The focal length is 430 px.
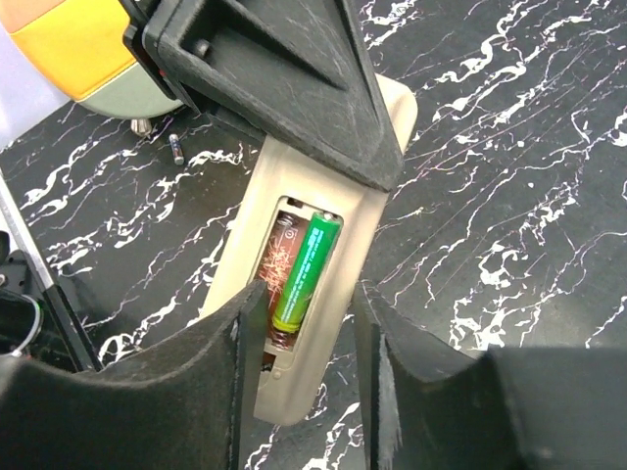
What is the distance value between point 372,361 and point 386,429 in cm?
2.1

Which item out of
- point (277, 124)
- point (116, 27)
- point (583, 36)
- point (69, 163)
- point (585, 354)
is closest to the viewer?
point (585, 354)

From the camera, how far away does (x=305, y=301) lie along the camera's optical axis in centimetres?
14.5

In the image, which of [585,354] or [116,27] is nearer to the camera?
[585,354]

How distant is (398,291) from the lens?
375mm

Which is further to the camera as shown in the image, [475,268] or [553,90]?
[553,90]

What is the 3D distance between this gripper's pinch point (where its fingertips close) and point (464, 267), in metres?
0.26

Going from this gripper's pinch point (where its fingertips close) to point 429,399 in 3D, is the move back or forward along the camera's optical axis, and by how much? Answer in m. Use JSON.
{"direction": "back", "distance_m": 0.103}

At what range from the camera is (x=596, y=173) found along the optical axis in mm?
380

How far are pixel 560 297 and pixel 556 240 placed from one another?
0.172 feet

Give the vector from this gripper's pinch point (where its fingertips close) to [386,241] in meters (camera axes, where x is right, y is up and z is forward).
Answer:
(0.071, 0.013, 0.250)

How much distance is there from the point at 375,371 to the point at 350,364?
281 millimetres

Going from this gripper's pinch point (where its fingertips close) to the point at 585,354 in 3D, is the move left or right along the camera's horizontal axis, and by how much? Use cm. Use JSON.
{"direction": "right", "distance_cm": 2.4}

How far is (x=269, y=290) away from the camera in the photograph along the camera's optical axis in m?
0.15

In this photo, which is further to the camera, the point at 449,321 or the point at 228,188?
the point at 228,188

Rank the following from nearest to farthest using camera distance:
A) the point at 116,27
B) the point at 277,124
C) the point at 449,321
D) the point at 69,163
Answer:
the point at 277,124, the point at 449,321, the point at 116,27, the point at 69,163

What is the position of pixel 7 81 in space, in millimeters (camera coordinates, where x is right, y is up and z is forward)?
(-406, 203, 577)

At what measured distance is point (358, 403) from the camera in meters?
0.34

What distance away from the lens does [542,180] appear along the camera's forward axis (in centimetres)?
39.0

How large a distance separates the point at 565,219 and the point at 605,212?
0.03m

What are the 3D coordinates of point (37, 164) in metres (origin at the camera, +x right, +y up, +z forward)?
(-0.360, 0.091, 0.566)

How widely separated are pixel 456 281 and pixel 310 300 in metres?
0.25

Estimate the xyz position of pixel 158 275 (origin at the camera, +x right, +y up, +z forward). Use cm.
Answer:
(-15.9, -4.2, 44.2)

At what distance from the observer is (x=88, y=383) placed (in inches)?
1.69

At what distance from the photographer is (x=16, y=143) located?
1.959ft

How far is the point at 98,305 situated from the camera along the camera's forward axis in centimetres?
44.3
